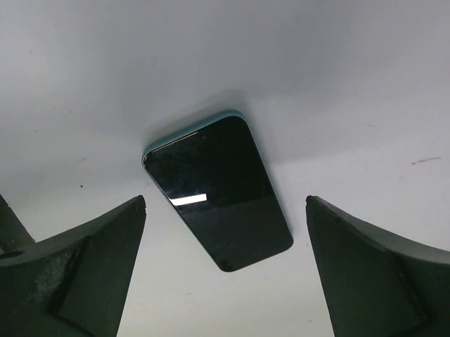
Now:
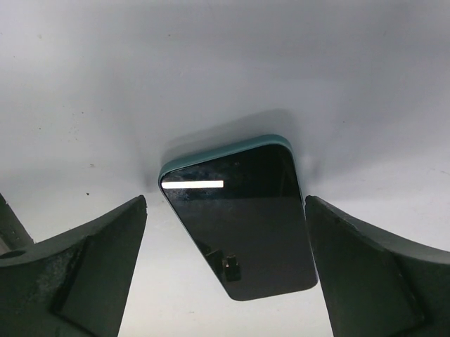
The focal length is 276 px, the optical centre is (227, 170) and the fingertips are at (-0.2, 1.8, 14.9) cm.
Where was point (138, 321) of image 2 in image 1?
[138, 307]
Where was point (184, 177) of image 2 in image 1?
[163, 155]
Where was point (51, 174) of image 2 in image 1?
[47, 172]
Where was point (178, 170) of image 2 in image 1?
[157, 150]
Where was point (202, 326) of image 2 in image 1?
[200, 308]
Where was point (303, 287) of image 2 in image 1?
[283, 248]
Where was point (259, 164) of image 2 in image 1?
[222, 135]
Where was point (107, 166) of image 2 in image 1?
[97, 158]
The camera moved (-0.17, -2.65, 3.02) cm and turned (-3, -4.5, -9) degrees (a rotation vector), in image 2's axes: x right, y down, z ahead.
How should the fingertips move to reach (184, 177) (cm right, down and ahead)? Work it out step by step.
In image 1: (163, 155)
Lens distortion: small
Without the rotation = (163, 155) rotated by (3, 4.5, 9) degrees = (189, 133)
Parallax in y = 133 - 177 = -44 px
Pixels from centre = 133 - 170 = -37 px
Depth = (focal length · move down - pixels from centre · move ahead) / parallax = (276 · (-2.65) - (-37) · 3.02) / (-44) = (-731.4 - (-111.74)) / (-44) = -619.66 / (-44) = 14.1 cm
Right of the camera = (x - centre x) · depth / focal length = (184 - 227) · 14.1 / 276 = -2.2 cm
Down from the camera = (y - centre y) · depth / focal length = (177 - 170) · 14.1 / 276 = 0.4 cm
Offset = (right, down, depth) - fingertips = (-2.2, 0.4, 14.1) - (-0.2, 1.8, 14.9) = (-2.0, -1.4, -0.8) cm
Between the fingers? maybe
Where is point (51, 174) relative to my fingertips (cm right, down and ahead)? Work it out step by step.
In image 1: (47, 172)
Lens distortion: small
Without the rotation = (47, 172) rotated by (3, 4.5, 9) degrees = (79, 132)
Parallax in y = 132 - 174 = -42 px
Pixels from centre = 132 - 170 = -38 px
Depth = (focal length · move down - pixels from centre · move ahead) / parallax = (276 · (-2.65) - (-38) · 3.02) / (-42) = (-731.4 - (-114.76)) / (-42) = -616.64 / (-42) = 14.7 cm
Right of the camera = (x - centre x) · depth / focal length = (51 - 227) · 14.7 / 276 = -9.4 cm
Down from the camera = (y - centre y) · depth / focal length = (174 - 170) · 14.7 / 276 = 0.2 cm
Offset = (right, down, depth) - fingertips = (-9.4, 0.2, 14.7) - (-0.2, 1.8, 14.9) = (-9.2, -1.6, -0.2) cm
Between the fingers? no
